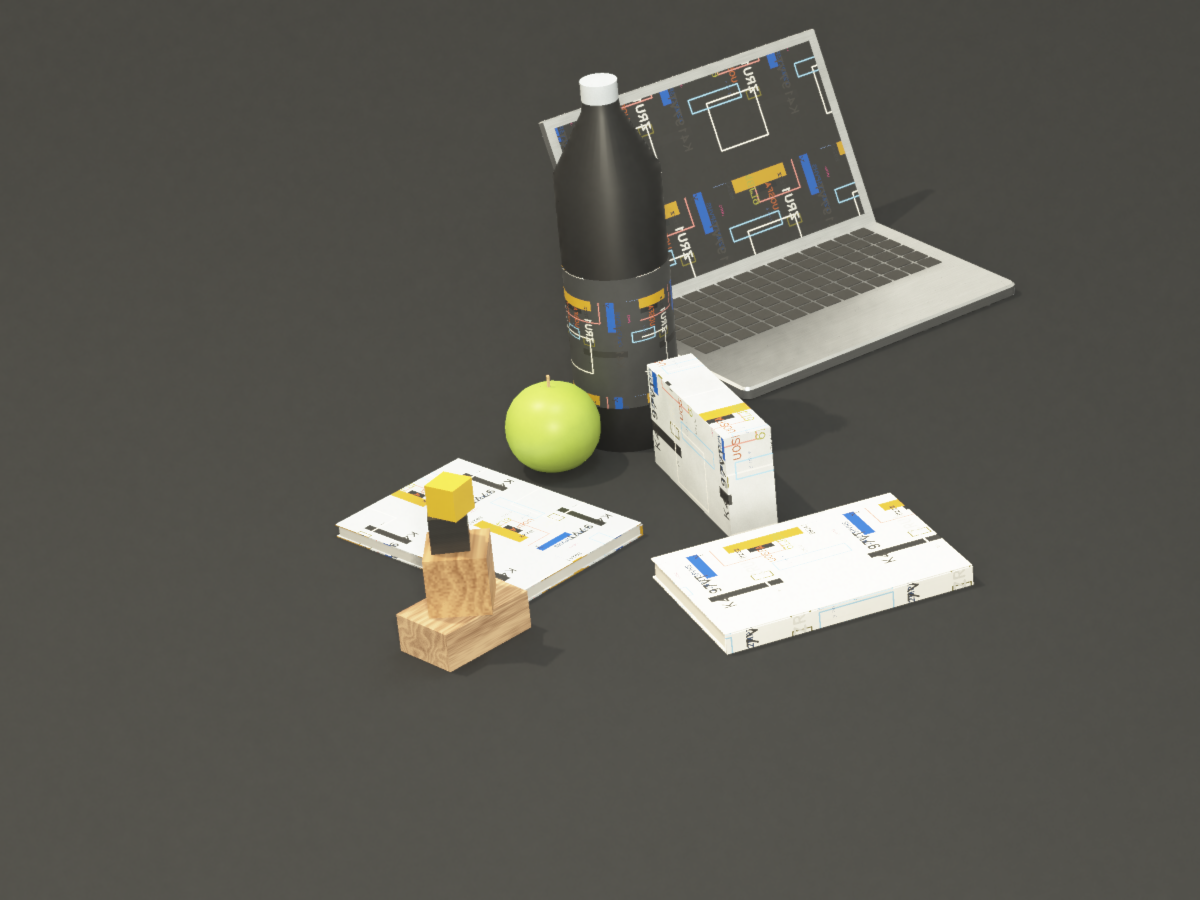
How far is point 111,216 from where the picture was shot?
3809 millimetres

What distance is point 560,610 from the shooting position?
3019 mm

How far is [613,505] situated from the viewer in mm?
3168

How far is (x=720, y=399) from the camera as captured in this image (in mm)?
3118

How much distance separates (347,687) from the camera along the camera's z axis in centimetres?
294.1

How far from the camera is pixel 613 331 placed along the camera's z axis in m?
3.203

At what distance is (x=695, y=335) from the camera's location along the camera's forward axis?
341.7 centimetres

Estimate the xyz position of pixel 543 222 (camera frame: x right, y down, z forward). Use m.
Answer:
(-0.053, -0.213, 3.701)

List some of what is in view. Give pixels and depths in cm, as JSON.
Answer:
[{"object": "book", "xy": [811, 572], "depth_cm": 300.2}]

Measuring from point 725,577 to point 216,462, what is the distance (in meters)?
0.518

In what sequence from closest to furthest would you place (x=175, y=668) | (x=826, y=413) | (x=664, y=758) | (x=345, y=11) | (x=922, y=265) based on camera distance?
(x=664, y=758), (x=175, y=668), (x=826, y=413), (x=922, y=265), (x=345, y=11)

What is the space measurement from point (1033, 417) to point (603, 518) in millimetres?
381

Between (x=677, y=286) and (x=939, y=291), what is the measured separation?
23.2 centimetres

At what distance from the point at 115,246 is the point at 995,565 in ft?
3.560

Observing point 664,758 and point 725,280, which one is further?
point 725,280

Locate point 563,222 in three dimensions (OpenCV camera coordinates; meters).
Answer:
(-0.029, -0.184, 3.184)

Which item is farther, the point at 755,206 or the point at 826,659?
the point at 755,206

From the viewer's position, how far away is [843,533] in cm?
305.4
